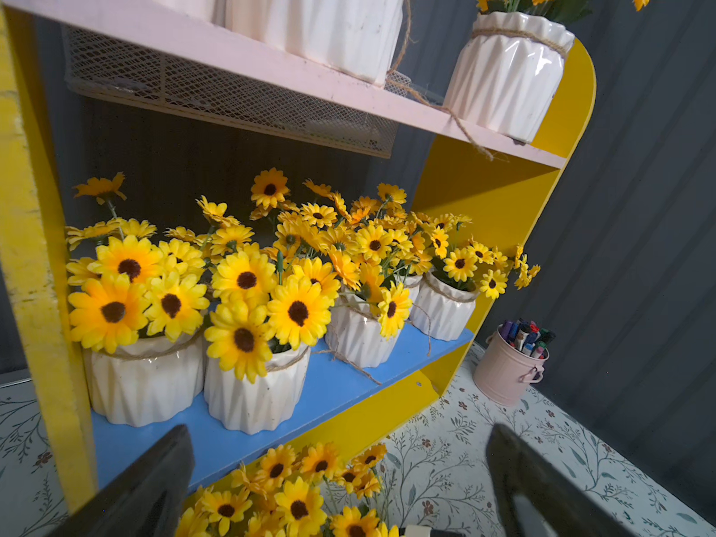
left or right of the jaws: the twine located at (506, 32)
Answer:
right
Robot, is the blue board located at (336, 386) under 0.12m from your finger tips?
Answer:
no
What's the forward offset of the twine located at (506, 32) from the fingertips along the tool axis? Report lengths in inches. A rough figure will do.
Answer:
9in
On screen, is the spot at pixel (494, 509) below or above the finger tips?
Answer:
below
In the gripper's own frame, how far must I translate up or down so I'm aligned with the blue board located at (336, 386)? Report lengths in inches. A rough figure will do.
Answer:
down: 7in
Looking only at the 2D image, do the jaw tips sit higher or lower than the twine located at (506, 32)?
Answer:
lower
